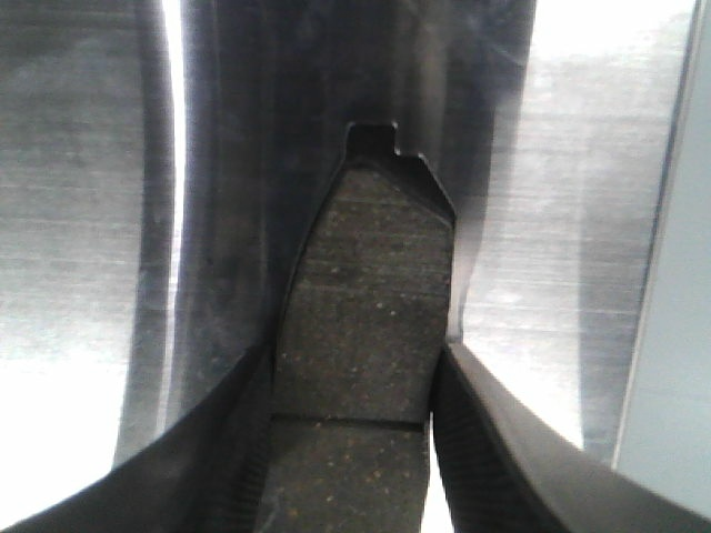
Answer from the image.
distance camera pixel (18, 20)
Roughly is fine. 11 centimeters
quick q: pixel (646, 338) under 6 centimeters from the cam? no
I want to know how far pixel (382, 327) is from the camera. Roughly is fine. 11 centimeters
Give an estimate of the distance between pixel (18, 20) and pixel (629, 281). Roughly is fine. 14 centimeters
